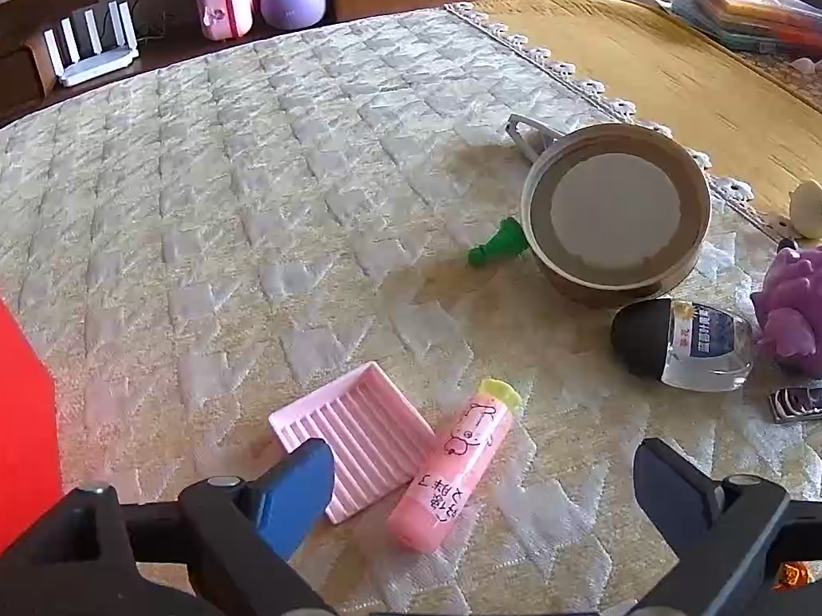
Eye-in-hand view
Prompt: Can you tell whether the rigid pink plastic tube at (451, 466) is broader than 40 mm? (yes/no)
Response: no

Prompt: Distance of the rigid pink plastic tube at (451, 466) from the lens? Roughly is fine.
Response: 0.17 m

